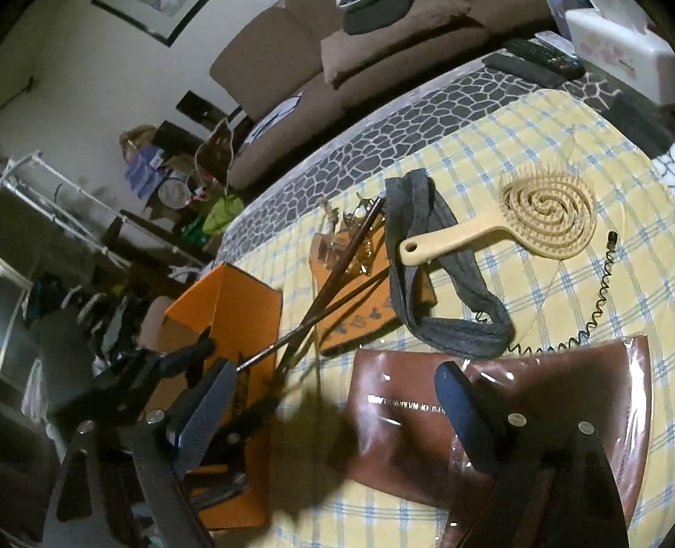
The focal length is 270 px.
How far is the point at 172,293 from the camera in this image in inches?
37.38

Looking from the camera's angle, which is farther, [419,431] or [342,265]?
[342,265]

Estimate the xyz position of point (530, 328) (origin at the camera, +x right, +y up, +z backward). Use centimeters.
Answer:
(13.4, -3.7, -15.3)

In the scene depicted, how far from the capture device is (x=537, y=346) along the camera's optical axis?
0.14 meters

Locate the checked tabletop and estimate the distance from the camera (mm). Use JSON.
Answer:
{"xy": [520, 136], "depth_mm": 222}

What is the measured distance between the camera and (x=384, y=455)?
171 millimetres

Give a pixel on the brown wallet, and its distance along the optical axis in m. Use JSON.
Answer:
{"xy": [400, 416], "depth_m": 0.181}

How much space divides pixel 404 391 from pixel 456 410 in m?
0.11

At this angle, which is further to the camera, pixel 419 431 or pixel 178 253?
pixel 178 253

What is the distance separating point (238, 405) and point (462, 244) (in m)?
0.25

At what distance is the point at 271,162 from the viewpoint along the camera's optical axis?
3.317 ft

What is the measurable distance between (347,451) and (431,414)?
0.08 m

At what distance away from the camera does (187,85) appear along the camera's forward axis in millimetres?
1278

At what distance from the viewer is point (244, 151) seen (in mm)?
1059

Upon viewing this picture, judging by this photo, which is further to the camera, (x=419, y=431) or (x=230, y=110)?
(x=230, y=110)

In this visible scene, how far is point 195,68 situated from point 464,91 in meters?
1.74

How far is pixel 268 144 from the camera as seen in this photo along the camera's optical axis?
0.97m

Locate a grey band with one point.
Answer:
(431, 274)

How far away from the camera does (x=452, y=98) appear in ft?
1.09

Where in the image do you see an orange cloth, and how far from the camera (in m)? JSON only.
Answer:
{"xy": [364, 323], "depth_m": 0.227}

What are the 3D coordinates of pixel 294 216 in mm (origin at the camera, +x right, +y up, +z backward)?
(-74, 99, -457)

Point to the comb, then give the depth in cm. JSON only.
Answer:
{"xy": [538, 216], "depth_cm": 16.8}
